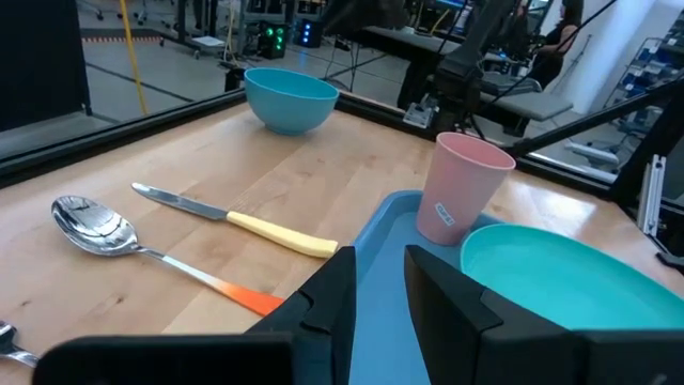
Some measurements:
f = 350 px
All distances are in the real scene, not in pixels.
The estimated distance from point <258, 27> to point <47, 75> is 2.28 metres.
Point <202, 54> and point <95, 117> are 1.89 metres apart.
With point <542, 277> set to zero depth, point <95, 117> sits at 1.93 metres.
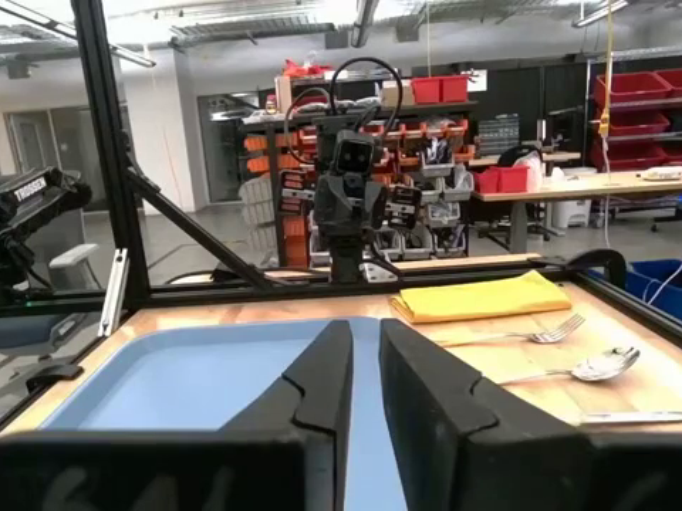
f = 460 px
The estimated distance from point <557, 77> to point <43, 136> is 4.80 metres.
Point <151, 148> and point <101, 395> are 4.88 metres apart.
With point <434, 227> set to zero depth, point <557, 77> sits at 1.38 metres.
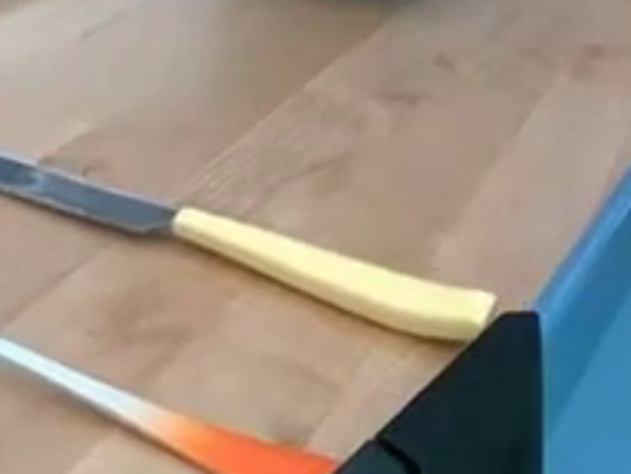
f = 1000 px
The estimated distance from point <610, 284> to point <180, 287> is 0.14 metres.
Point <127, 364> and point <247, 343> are 0.03 metres apart.
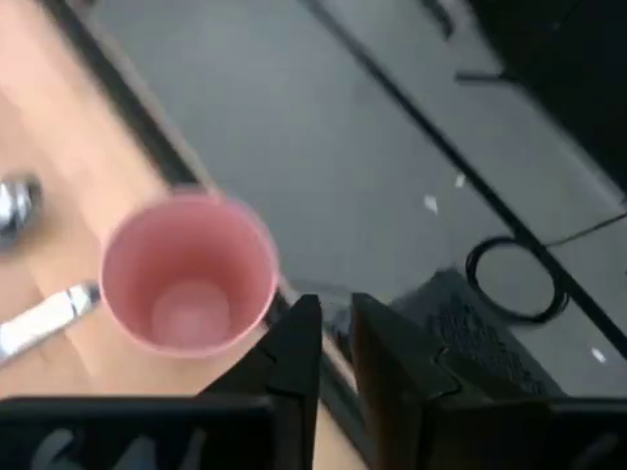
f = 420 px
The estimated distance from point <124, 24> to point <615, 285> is 1.98 metres.
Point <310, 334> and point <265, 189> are 1.29 metres apart.
